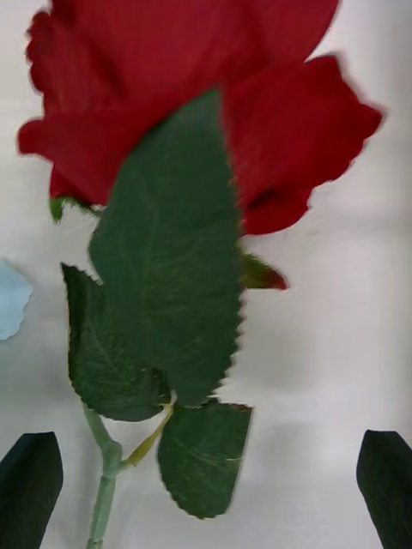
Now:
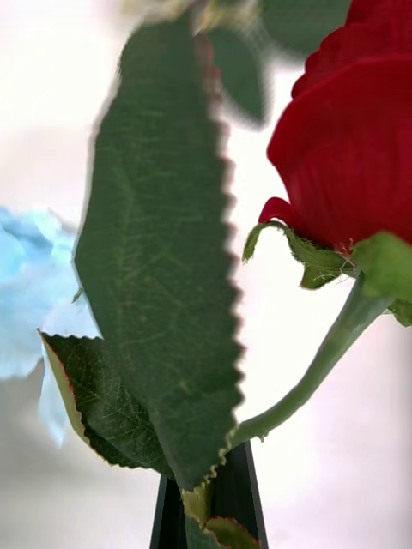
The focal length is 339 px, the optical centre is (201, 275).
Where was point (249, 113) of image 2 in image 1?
out of view
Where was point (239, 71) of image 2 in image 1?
out of view
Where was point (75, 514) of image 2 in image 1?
out of view
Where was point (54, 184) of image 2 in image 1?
out of view
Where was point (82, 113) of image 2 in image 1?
out of view
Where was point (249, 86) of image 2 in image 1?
out of view
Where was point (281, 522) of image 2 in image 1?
out of view
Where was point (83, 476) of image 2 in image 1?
out of view
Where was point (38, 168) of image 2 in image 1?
out of view
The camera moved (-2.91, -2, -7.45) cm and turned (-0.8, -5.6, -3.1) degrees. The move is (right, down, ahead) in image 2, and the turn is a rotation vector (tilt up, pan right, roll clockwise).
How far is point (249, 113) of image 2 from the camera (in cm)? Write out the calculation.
Same point in image 1: out of view, so can't triangulate
Estimated depth ≈ 18.4 cm
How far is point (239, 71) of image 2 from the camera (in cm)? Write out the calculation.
Same point in image 1: out of view, so can't triangulate
Estimated depth ≈ 17.9 cm
